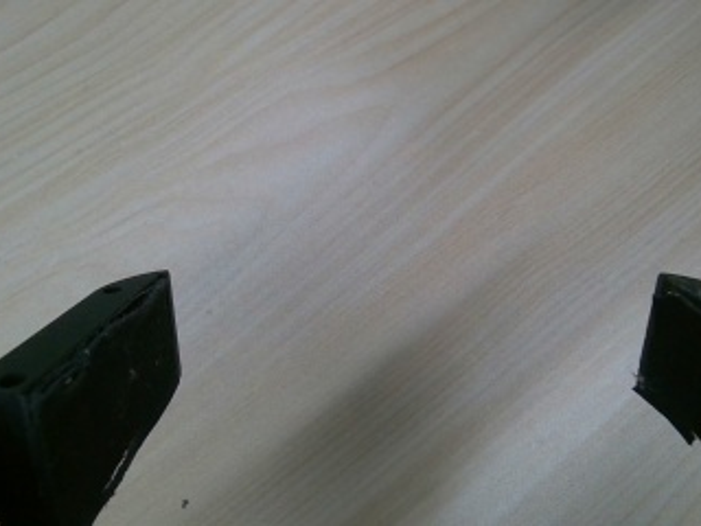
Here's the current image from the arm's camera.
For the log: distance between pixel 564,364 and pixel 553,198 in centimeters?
5.9 cm.
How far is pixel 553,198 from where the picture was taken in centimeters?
17.0 cm.
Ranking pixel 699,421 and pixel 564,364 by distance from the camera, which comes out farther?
Pixel 564,364.
